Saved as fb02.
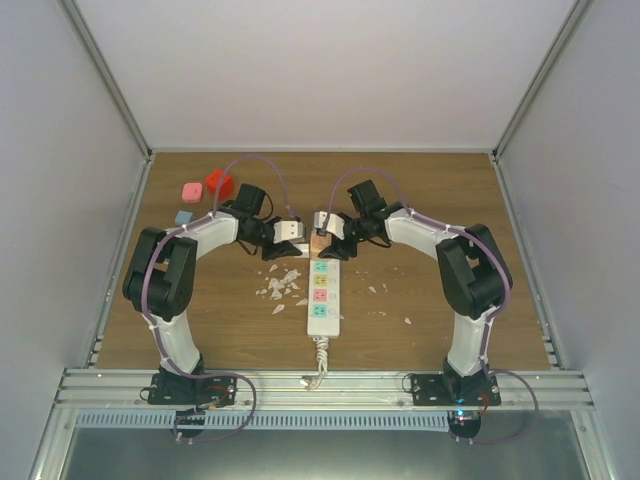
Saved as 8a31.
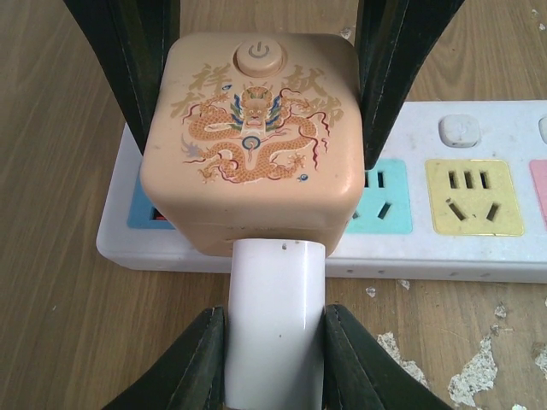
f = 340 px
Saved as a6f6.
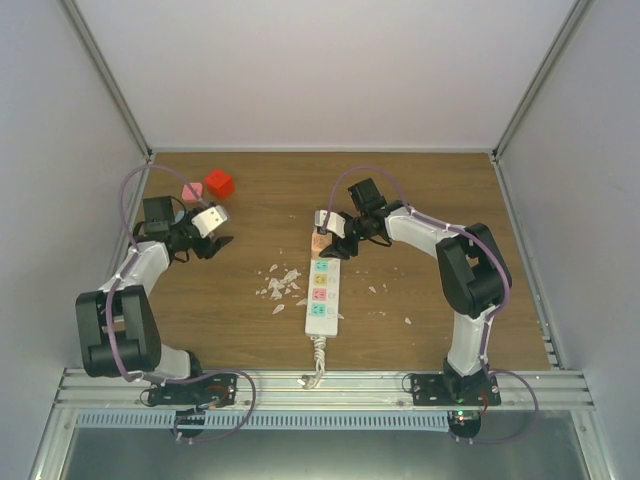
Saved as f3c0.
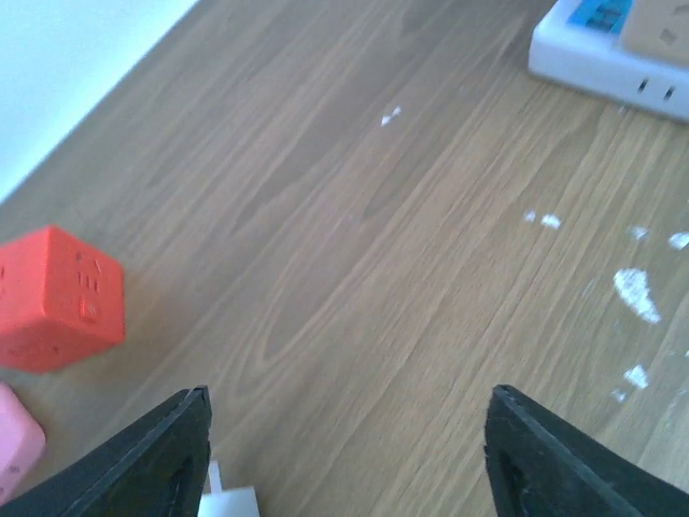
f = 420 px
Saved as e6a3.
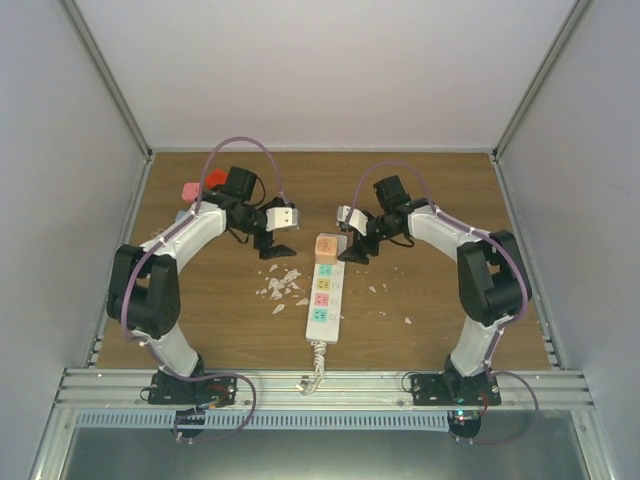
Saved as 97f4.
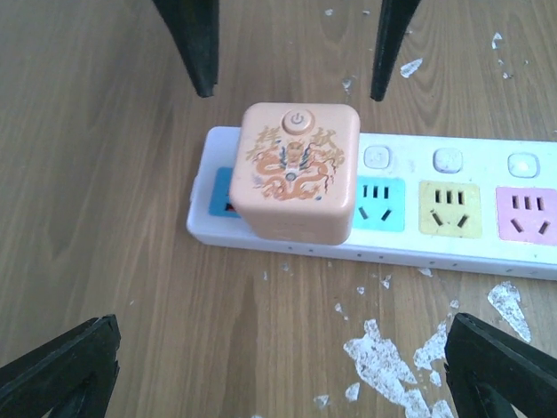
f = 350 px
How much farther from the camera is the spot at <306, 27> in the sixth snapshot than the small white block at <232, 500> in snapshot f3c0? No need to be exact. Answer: 11 cm
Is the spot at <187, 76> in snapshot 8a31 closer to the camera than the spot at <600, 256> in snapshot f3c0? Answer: yes
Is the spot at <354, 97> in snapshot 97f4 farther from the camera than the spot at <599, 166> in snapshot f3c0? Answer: yes
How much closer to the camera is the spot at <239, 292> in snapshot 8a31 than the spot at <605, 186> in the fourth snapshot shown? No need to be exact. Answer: 14 cm
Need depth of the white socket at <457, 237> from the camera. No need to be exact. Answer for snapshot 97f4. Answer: about 19 cm
